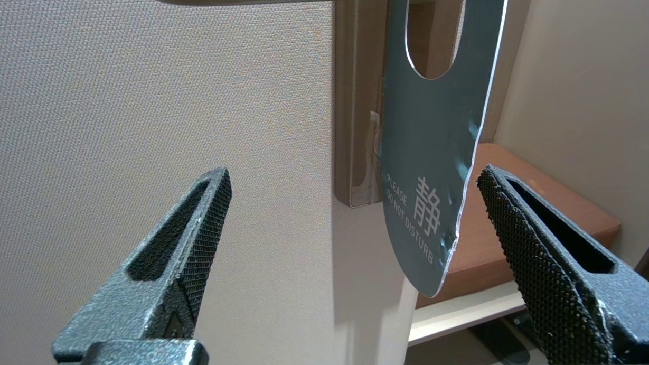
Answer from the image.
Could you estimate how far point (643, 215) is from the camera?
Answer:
0.712 meters.
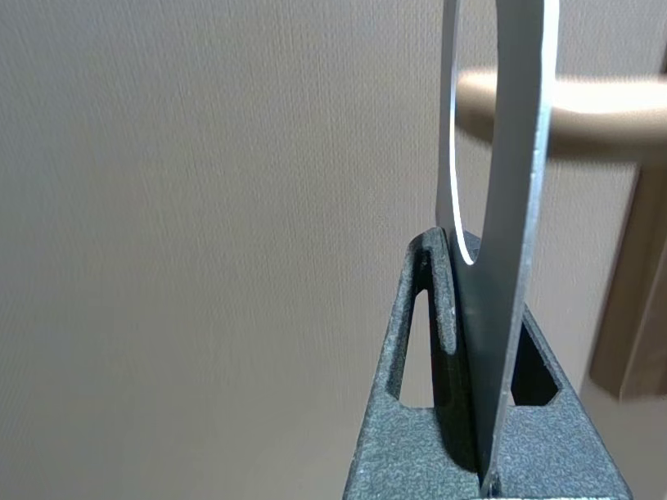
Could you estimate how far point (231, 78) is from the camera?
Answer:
0.173 meters.
